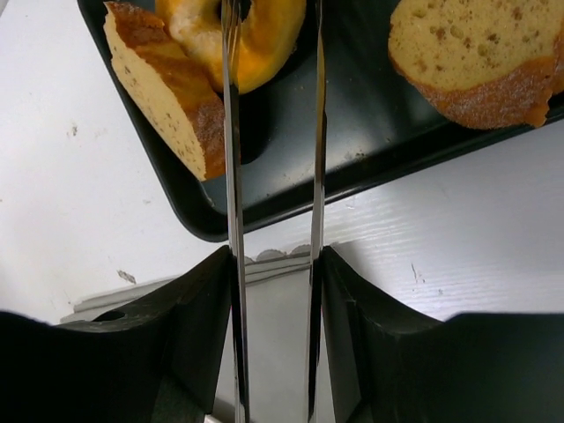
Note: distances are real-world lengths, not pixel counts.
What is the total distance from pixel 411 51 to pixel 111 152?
11.65 inches

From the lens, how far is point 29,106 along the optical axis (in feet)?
1.288

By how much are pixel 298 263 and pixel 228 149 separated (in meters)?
0.091

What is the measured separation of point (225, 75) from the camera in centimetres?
20.2

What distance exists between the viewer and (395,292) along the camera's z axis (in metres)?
0.226

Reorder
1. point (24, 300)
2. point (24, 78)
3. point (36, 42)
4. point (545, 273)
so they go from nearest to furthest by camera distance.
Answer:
point (545, 273)
point (36, 42)
point (24, 78)
point (24, 300)

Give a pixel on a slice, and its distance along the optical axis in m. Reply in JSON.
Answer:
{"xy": [172, 88], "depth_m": 0.189}

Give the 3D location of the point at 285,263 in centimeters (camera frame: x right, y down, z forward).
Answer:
(-0.3, 4.0, 25.2)

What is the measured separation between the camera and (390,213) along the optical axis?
8.33 inches

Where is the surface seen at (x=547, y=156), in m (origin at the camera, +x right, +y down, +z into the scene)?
(0.123, -0.025, 0.164)

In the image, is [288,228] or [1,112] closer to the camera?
[288,228]

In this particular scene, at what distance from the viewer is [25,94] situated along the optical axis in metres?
0.390

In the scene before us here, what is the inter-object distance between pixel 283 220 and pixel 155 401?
190mm

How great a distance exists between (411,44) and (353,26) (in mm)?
51

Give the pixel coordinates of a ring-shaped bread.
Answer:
(264, 39)

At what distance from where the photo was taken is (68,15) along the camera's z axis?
0.312m

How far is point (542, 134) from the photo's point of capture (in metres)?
0.162

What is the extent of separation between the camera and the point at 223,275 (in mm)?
122

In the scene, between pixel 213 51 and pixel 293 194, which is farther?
pixel 293 194
